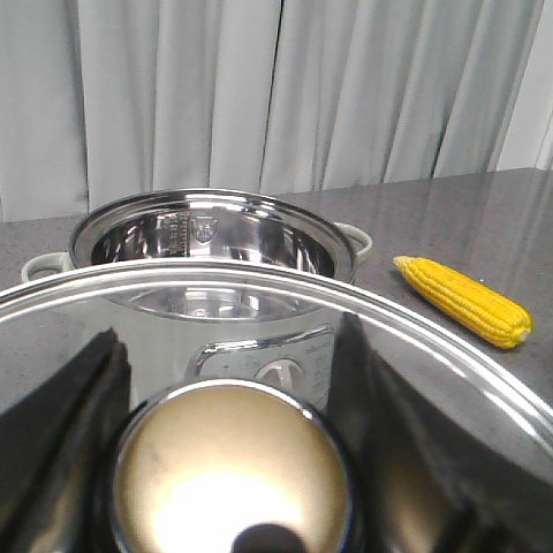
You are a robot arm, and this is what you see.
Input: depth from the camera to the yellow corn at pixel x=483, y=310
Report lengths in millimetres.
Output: Approximately 594 mm
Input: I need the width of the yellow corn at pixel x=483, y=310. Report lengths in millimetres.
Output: Approximately 47 mm
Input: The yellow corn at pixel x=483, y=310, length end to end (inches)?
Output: Approximately 7 in
